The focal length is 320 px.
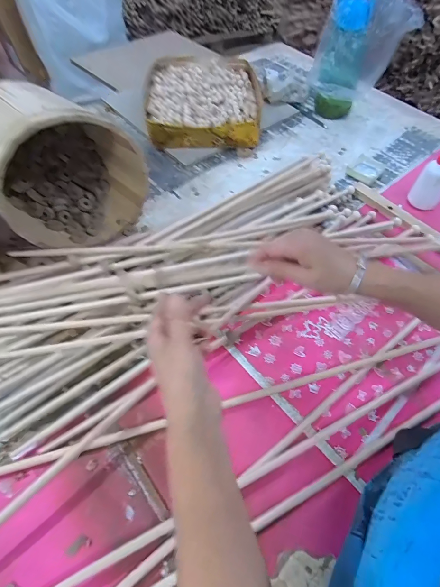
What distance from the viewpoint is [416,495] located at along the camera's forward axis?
0.778 feet

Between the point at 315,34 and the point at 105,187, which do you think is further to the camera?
the point at 315,34

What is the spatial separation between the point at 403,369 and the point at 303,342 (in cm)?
15.8

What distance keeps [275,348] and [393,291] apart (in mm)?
211

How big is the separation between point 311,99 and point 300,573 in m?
1.039

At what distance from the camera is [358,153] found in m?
0.752

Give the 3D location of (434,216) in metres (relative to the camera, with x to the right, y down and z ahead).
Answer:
(0.463, -0.164, 0.626)

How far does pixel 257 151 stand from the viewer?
2.551ft

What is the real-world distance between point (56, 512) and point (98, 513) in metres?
0.048

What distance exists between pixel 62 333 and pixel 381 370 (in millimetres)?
480

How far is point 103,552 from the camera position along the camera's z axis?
382 millimetres

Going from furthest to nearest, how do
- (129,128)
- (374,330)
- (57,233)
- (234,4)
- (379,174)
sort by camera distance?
1. (234,4)
2. (129,128)
3. (379,174)
4. (57,233)
5. (374,330)

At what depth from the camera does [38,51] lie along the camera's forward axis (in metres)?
1.845

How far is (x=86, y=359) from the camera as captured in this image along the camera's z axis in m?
0.508

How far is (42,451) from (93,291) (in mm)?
213

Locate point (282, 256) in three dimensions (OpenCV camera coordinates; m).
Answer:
(0.078, -0.045, 0.382)

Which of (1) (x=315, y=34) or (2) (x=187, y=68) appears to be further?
(1) (x=315, y=34)

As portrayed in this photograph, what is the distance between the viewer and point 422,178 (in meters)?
0.590

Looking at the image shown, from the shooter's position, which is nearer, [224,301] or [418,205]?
[224,301]

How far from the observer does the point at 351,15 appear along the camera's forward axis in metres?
0.668

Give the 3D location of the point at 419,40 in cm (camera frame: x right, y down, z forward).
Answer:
(70.5, -89.4, 101.1)

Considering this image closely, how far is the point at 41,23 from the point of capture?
68.79 inches

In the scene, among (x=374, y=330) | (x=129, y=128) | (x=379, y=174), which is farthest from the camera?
(x=129, y=128)
